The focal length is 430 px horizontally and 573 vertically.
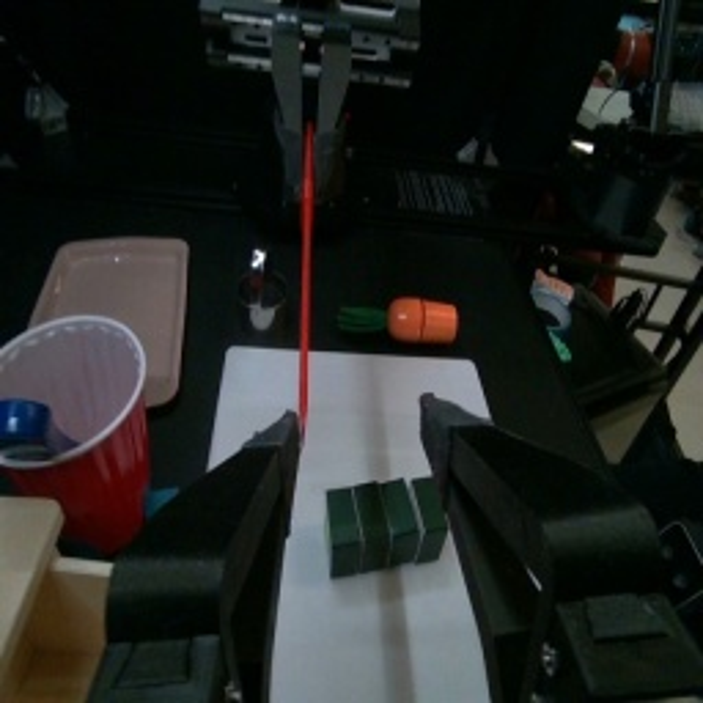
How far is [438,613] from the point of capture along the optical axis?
0.295m

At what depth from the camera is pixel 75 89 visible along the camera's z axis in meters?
0.662

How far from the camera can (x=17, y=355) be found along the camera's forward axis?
266mm

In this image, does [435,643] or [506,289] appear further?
[506,289]

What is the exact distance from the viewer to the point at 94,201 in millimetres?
544

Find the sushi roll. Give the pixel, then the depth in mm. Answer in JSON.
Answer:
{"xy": [380, 520], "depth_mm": 288}

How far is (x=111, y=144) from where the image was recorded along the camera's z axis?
0.623 metres

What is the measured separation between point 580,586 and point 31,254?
57.7cm

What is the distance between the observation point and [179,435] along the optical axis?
0.357m

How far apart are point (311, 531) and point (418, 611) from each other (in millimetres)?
88

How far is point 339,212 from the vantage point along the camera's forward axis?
1.839 feet

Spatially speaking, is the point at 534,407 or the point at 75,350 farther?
the point at 534,407

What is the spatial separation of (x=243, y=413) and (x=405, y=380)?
15.6 cm

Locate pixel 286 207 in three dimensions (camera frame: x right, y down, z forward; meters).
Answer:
(-0.082, -0.143, 0.533)

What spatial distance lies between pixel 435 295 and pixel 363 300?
8.9 centimetres

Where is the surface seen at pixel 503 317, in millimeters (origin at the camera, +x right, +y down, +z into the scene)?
(179, -37, 499)

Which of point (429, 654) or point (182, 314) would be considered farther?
point (182, 314)

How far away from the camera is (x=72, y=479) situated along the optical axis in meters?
0.232
